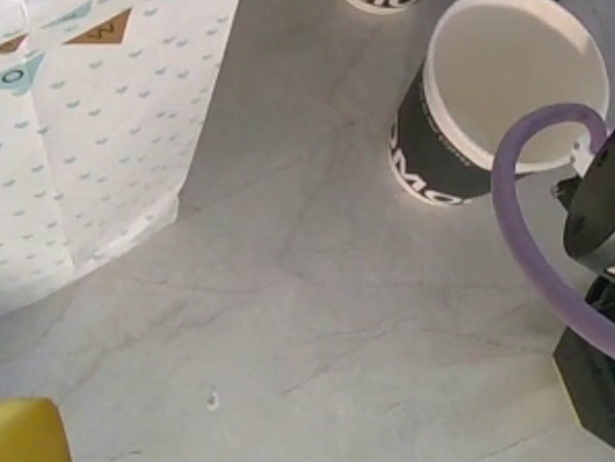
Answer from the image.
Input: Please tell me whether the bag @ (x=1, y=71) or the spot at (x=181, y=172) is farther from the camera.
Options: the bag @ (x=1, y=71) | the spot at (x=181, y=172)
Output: the spot at (x=181, y=172)
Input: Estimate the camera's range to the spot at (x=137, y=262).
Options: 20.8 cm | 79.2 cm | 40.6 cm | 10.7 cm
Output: 40.6 cm
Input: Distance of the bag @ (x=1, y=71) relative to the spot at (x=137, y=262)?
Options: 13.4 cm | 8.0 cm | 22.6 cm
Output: 22.6 cm
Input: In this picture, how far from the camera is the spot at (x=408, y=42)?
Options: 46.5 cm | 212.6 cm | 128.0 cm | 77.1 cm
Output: 46.5 cm
